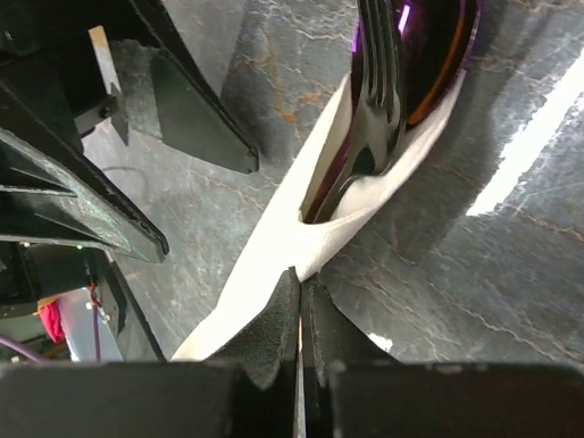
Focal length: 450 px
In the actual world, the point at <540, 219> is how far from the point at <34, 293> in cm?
50.7 centimeters.
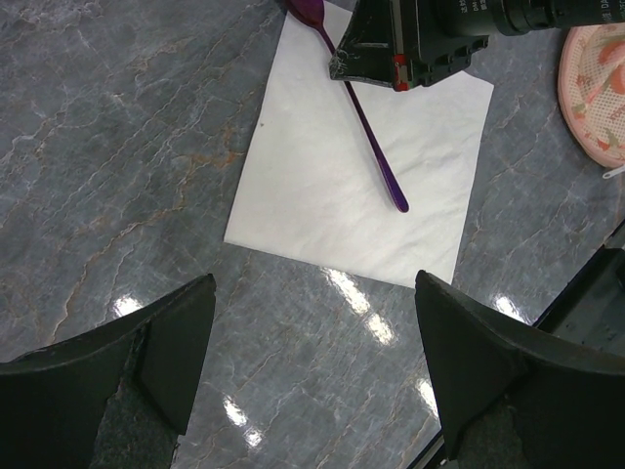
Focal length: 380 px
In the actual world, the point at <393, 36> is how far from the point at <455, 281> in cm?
22.1 centimeters.
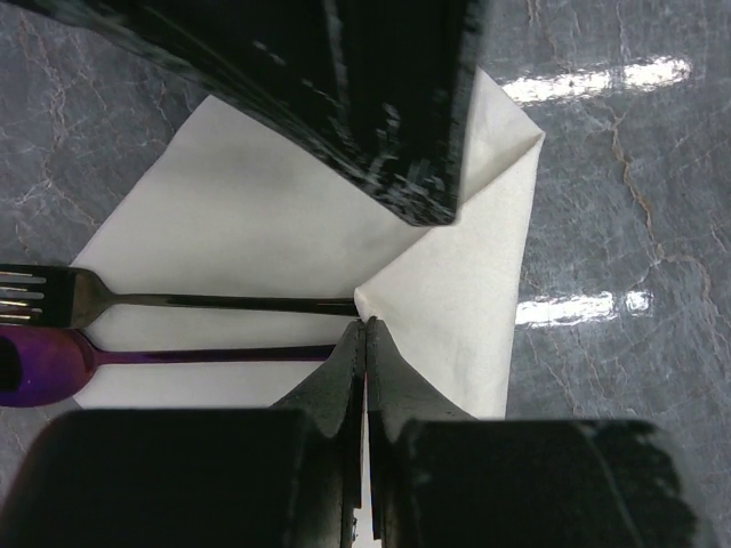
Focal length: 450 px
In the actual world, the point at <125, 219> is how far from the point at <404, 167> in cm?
12.4 centimeters.
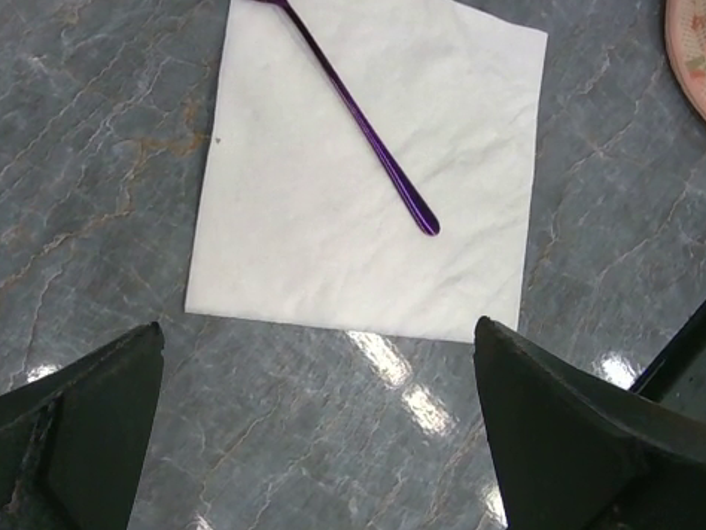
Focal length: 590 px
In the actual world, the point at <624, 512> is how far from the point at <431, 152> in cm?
28.8 centimeters.
